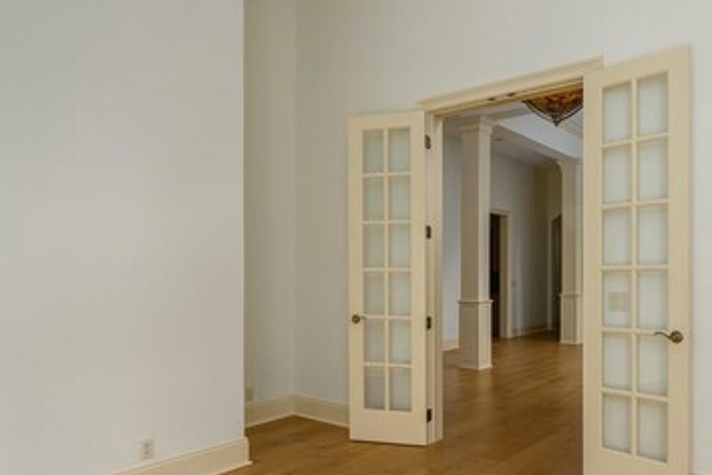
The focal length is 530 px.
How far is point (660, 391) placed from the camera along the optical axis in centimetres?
268

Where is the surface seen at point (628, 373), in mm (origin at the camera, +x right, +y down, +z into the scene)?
(1610, 800, 2856)

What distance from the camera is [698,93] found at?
8.78 ft

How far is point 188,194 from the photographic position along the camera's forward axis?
3577 mm

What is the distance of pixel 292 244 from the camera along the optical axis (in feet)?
16.4

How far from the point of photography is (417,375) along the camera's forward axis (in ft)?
12.7

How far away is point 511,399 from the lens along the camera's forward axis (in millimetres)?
5131

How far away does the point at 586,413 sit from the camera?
9.85ft

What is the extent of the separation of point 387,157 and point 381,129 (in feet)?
0.75

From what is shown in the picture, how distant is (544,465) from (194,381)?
2.35 metres

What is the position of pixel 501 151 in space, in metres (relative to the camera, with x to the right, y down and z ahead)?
(2.92, -1.66, 10.19)

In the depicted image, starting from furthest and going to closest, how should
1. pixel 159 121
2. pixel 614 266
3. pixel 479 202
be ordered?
pixel 479 202, pixel 159 121, pixel 614 266

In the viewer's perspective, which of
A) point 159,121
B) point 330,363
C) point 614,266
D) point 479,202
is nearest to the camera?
point 614,266

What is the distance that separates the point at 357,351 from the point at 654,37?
293 cm

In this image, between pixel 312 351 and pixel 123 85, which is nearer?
pixel 123 85

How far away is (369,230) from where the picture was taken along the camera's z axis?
13.8 feet

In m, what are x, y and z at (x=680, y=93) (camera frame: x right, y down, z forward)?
(1.74, -0.77, 2.64)

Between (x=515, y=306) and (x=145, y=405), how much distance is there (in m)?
8.81

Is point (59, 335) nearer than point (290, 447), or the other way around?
point (59, 335)

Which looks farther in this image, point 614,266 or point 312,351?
point 312,351

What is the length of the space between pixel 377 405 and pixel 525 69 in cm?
270

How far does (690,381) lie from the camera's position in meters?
2.58

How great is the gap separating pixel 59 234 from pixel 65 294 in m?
0.32
